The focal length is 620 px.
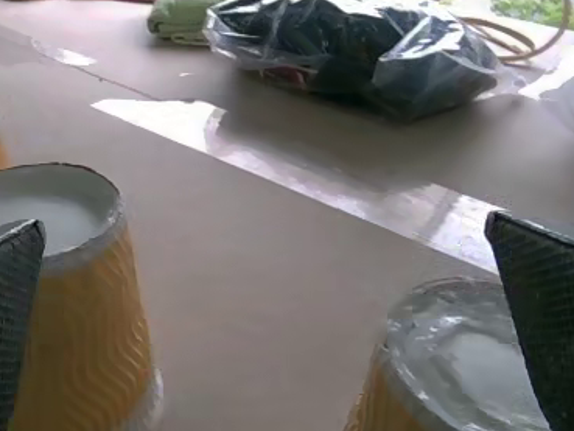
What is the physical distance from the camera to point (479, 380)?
12.5 cm

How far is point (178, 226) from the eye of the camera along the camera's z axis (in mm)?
295

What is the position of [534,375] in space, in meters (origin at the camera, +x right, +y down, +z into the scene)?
(0.035, 0.023, 0.095)

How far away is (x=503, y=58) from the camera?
52.3 centimetres

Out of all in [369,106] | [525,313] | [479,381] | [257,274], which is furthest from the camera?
[369,106]

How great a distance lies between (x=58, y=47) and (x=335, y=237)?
1.108 ft

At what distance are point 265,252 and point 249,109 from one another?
160 millimetres

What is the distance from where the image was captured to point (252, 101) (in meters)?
0.424

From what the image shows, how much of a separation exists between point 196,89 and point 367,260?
0.217m

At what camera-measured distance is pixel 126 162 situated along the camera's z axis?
1.128 ft

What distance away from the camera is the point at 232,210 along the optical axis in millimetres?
309

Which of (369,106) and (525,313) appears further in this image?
(369,106)

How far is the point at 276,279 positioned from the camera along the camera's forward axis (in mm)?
266

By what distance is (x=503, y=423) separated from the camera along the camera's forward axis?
0.124 m

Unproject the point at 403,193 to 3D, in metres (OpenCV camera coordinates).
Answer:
(0.059, -0.012, 0.332)

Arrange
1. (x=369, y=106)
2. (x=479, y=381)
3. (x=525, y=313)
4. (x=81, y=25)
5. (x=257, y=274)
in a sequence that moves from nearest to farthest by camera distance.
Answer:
(x=525, y=313)
(x=479, y=381)
(x=257, y=274)
(x=369, y=106)
(x=81, y=25)

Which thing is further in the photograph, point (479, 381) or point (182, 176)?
point (182, 176)

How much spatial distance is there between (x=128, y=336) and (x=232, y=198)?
0.144 m

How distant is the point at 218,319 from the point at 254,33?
25.3 centimetres

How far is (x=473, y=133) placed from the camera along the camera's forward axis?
39.7 cm

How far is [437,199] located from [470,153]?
59 millimetres

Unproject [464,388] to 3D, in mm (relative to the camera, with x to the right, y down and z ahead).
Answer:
(33, 32, 124)
